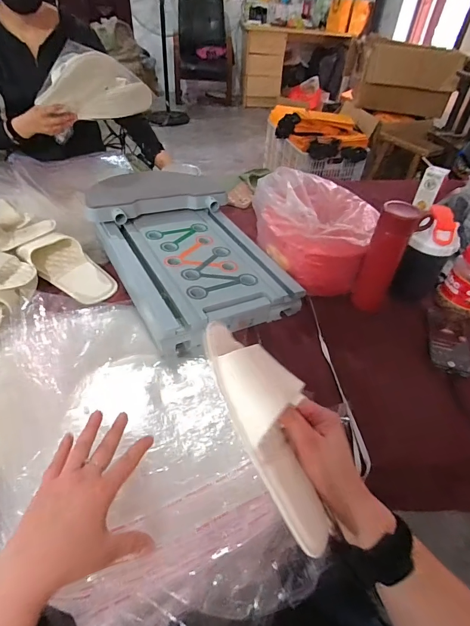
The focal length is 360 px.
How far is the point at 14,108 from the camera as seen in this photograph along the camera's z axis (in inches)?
48.88

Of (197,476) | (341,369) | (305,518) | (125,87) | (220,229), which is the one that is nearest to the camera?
(305,518)

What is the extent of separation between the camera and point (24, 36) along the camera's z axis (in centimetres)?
110.7

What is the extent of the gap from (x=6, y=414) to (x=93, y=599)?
256 millimetres

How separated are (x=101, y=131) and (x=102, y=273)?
98.4 cm

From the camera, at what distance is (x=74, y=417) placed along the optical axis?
48.7 centimetres

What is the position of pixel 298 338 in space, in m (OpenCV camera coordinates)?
(0.125, 0.051, 0.703)

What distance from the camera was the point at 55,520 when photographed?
1.009 feet

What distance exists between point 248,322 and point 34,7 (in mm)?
1180

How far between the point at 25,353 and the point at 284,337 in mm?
448

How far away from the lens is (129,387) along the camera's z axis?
538 millimetres

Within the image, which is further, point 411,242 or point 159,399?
point 411,242

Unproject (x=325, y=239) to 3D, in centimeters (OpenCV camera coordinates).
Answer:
(17.8, -14.3, 70.2)

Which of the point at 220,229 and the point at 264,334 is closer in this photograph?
the point at 264,334

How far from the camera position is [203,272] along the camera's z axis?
717 millimetres

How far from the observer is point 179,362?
585mm

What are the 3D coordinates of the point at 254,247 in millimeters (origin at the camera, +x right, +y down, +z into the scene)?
(46, -150, 820)

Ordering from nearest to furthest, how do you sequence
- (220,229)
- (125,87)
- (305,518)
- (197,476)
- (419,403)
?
(305,518) → (197,476) → (419,403) → (220,229) → (125,87)

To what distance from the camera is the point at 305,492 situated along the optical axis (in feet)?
1.159

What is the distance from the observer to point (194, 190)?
3.021ft

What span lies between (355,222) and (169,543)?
2.276ft

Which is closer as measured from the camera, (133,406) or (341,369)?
(133,406)

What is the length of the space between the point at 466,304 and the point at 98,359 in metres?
0.740
